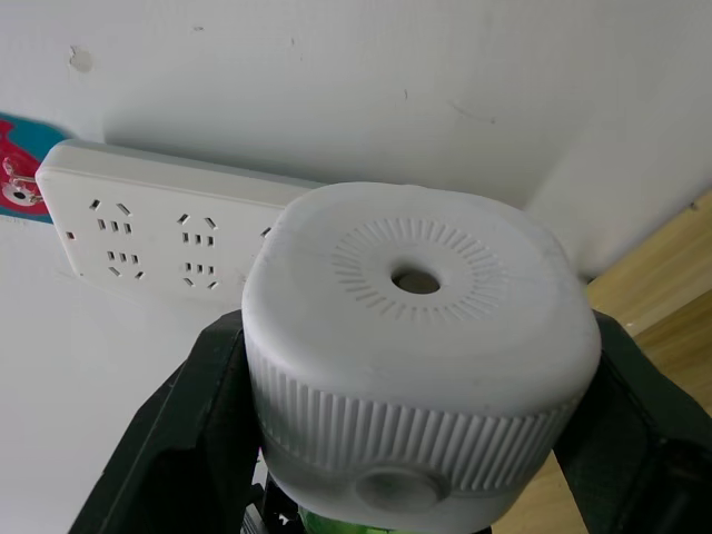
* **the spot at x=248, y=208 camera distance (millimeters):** 199
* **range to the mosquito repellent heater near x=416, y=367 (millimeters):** 59
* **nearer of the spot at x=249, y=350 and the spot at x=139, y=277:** spot at x=249, y=350
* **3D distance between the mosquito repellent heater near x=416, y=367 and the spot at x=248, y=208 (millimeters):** 158
